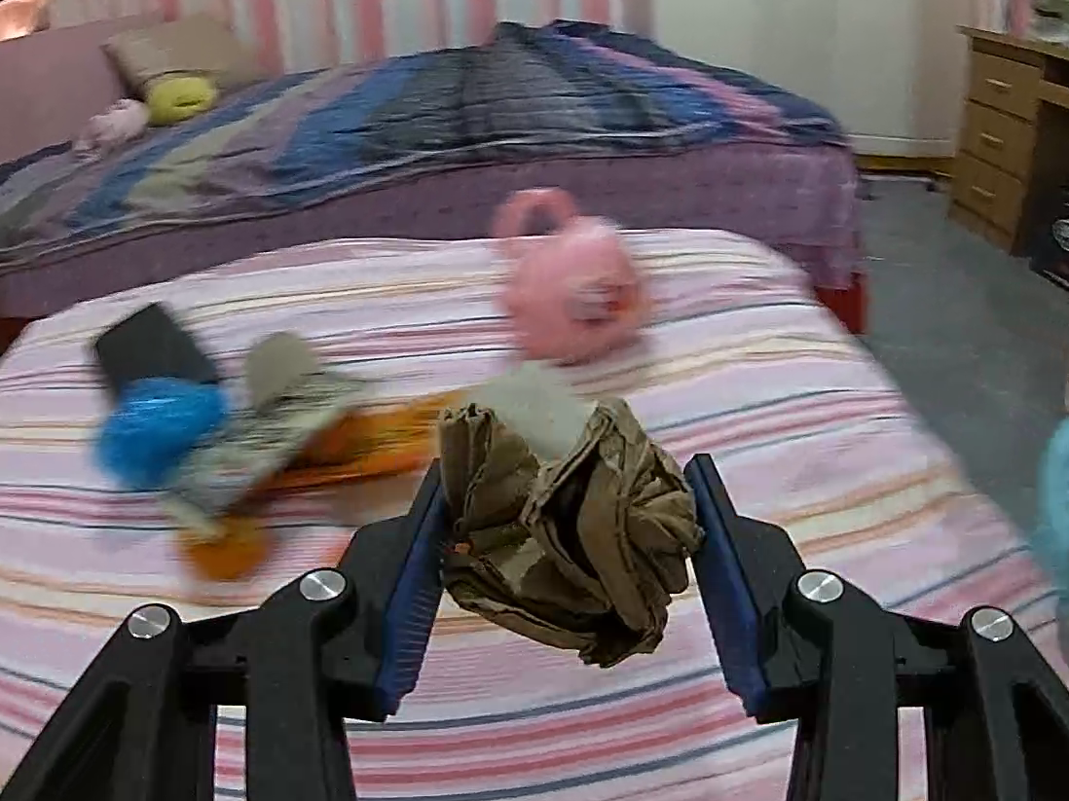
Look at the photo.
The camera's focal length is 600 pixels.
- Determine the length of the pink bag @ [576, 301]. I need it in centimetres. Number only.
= 10
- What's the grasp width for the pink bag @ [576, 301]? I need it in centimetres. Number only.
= 7
